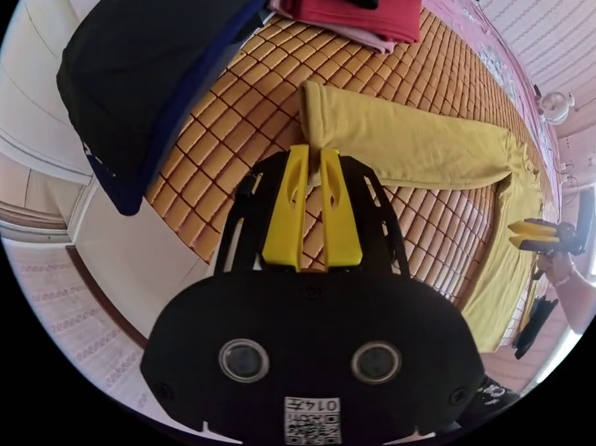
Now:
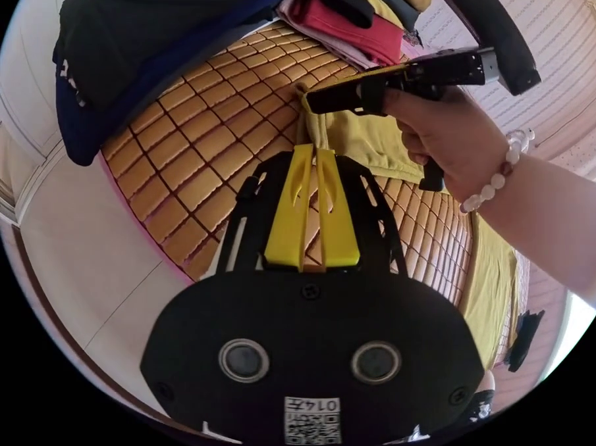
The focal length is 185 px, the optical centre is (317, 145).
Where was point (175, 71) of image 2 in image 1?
[181, 117]
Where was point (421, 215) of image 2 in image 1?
[435, 213]
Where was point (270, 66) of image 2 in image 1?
[273, 75]
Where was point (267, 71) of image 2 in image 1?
[270, 83]
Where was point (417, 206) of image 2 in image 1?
[431, 205]
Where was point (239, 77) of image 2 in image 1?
[243, 99]
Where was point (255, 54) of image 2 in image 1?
[255, 65]
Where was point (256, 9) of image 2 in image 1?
[239, 27]
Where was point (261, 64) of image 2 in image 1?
[262, 76]
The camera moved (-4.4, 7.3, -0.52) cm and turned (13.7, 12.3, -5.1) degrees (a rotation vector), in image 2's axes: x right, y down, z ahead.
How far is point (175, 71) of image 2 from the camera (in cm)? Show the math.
Match in image 1: (181, 117)
Lens distortion: too large to triangulate
Depth: about 15.9 cm
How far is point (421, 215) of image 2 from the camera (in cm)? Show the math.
Match in image 1: (435, 213)
Lens distortion: too large to triangulate
Depth: about 25.7 cm
